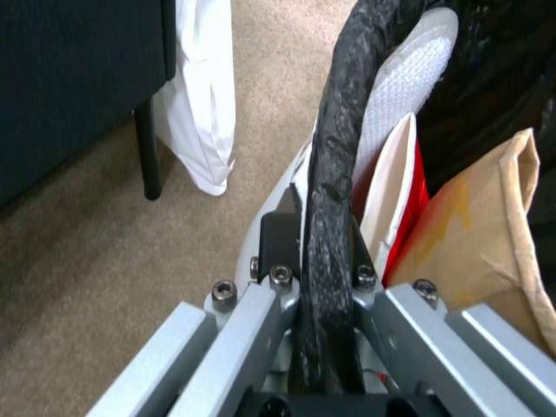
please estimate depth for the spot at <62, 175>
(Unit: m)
Estimated at 0.453 m.
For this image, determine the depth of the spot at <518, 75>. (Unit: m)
Roughly 0.168 m from the viewpoint.
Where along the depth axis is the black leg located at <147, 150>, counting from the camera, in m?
It's about 0.407 m away.
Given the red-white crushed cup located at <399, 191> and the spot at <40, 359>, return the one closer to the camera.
Should be the red-white crushed cup located at <399, 191>.
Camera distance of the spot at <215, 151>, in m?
It's roughly 0.403 m from the lens.
